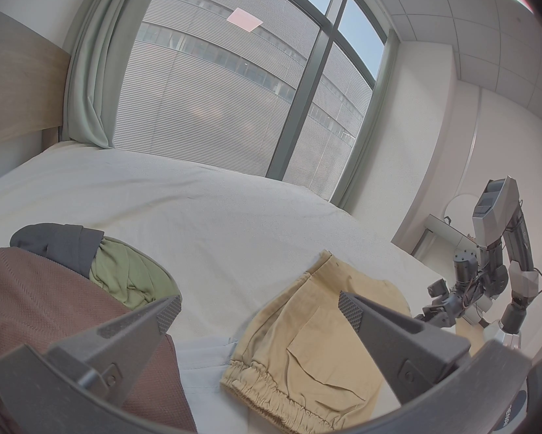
[request] Estimate the true distance between point (x=243, y=246) and point (x=204, y=322). (Unit: cm)
[reply] 20.8
[request] Estimate the true distance between point (x=383, y=107) and point (x=252, y=298). (Unit: cm)
[reply] 248.2
[request] Estimate the true distance between point (x=248, y=93) and point (x=270, y=195). (Unit: cm)
[reply] 83.6
[request] Check the photo: how much farther is point (x=383, y=107) than point (x=204, y=322) (cm)?
[reply] 146.5
[request] Guess how far point (x=321, y=194) is from the lens. (Unit: cm)
[reply] 201.1
[request] distance from camera to point (x=252, y=298) (cm)?
[reply] 26.5
[request] Which of point (x=248, y=93) or point (x=243, y=246) is the shorter distance from the camera?
[reply] point (x=243, y=246)
[request] What's the distance from my viewpoint to point (x=270, y=195) (cm)?
[reply] 90.8
